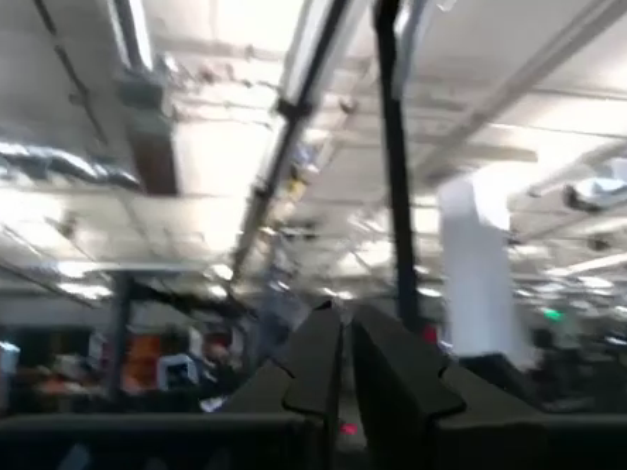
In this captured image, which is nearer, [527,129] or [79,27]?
[79,27]

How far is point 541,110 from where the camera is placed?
2560 mm

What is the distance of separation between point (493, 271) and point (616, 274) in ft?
7.924

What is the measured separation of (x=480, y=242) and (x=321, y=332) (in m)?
2.950

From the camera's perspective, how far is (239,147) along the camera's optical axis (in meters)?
2.974

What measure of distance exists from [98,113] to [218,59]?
89.9cm

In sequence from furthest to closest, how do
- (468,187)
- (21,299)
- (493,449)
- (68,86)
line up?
(21,299)
(468,187)
(68,86)
(493,449)

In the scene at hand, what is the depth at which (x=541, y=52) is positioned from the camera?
220.0 cm

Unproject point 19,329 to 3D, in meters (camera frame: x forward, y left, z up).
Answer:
(4.160, 2.742, -0.880)

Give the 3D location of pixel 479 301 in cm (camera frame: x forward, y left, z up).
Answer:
(276.4, -99.6, -40.0)

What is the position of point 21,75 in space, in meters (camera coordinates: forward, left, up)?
(2.445, 1.586, 0.868)

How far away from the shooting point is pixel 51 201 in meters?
3.520

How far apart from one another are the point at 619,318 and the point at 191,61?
14.629ft

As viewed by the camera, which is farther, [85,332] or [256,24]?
[85,332]

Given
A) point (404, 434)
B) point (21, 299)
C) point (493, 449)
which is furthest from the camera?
point (21, 299)

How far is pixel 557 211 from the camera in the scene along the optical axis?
3.532 m

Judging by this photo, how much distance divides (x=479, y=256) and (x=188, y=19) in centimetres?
208.2

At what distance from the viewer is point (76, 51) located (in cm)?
229.6

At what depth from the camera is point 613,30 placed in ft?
6.763

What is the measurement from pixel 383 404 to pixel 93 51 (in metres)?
2.667

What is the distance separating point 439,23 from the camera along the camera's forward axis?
2.056m

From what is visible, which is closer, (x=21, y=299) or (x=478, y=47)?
(x=478, y=47)

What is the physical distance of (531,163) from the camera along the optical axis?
300.2cm
